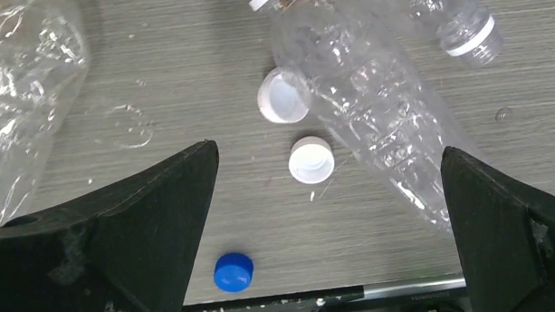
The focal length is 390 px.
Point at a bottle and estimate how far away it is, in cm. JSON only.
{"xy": [19, 55], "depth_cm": 20.5}
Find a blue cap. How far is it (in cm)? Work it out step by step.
Pixel: (232, 277)
Edges: (214, 273), (252, 273)
Size in the image = 252 - 214 = 38 px
True size: about 2.9 cm
Distance from the camera = focal length * true size / size in the image = 390 * 2.9 / 38 = 29.8 cm
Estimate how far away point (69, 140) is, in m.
0.263
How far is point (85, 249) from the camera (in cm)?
7.4
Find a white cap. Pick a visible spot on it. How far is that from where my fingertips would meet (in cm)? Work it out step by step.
Where the fingertips would meet: pixel (326, 155), depth: about 14.9 cm
White cap: pixel (311, 160), depth: about 26.9 cm
Forward = object depth - fingertip depth = 26.9 - 14.9 = 12.0 cm
Right of the fingertips: about -1.2 cm
Down from the fingertips: about 1.7 cm
Distance = sqrt(forward^2 + right^2 + down^2) = sqrt(12.0^2 + (-1.2)^2 + 1.7^2) = 12.2 cm
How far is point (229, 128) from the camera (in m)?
0.270
